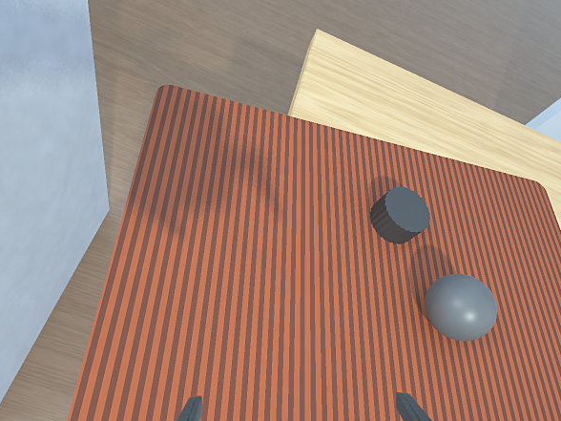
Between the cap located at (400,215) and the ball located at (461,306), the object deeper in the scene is the cap.
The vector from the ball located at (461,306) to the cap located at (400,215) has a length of 3.8 in.
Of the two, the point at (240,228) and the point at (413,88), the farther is the point at (413,88).
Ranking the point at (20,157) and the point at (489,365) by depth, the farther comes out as the point at (20,157).
